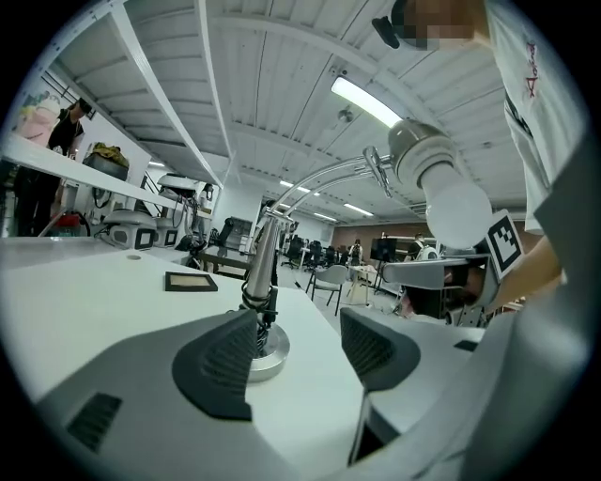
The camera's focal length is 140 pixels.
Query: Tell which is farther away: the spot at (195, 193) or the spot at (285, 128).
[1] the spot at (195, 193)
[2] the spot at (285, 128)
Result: [2] the spot at (285, 128)
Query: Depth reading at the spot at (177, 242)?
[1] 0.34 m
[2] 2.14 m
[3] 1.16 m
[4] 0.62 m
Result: [3] 1.16 m
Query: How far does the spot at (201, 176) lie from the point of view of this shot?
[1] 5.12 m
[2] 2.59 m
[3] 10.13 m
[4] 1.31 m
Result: [4] 1.31 m
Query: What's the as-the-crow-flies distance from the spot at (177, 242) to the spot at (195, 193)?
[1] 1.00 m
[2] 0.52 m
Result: [2] 0.52 m
